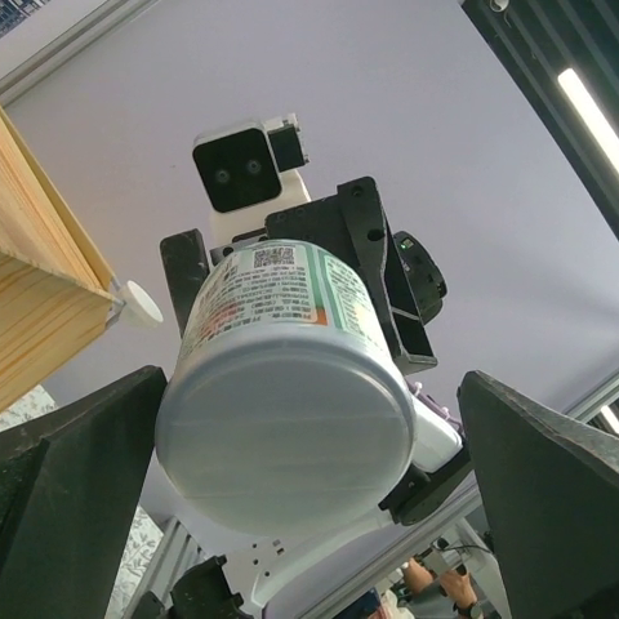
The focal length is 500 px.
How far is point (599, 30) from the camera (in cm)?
221.1
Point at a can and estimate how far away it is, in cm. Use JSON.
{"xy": [285, 428], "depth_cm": 12.3}
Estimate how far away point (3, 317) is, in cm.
26.0
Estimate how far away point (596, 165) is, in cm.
268.9
